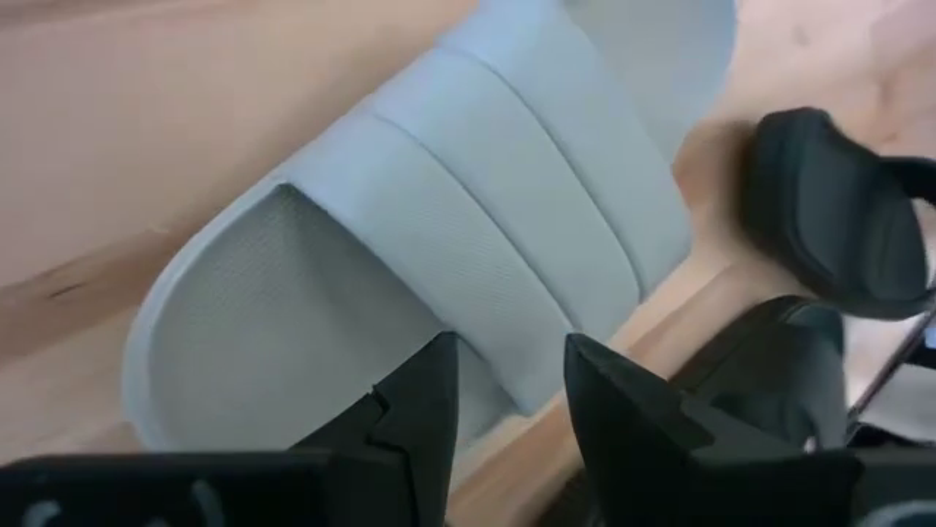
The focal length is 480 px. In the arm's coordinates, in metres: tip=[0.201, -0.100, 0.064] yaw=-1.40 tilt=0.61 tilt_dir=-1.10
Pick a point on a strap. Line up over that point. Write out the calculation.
Strap: at (503, 344)
Where the gripper would land: (478, 333)
Gap right in the image ≈ 0.007 m
Gap up in the image ≈ -0.004 m
Image right, in the arm's axes = (cos(yaw), sin(yaw)) = (cos(-1.40), sin(-1.40)) = (0.170, -0.985)
Image up, in the arm's axes = (-sin(yaw), cos(yaw)) = (0.985, 0.170)
Move = gap right × image right + gap up × image up = 0.007 × (0.170, -0.985) + (-0.004) × (0.985, 0.170) = (-0.003, -0.008) m
New position = tip + move = (0.201, -0.100) + (-0.003, -0.008) = (0.198, -0.108) m
Length of the move = √((-0.003)² + (-0.008)²) = 0.009 m
Lined up to begin with (within 0.02 m)? 0.009 < 0.02, so yes
